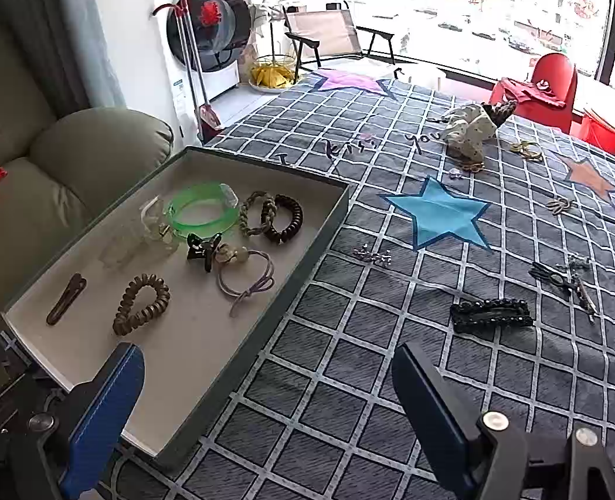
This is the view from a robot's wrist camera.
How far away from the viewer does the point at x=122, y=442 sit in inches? Roughly 7.9 in
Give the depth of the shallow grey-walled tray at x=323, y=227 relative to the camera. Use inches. Roughly 12.2 in
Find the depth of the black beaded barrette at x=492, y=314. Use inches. Roughly 10.9 in
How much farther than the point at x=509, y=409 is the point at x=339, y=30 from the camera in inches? Roughly 55.4 in
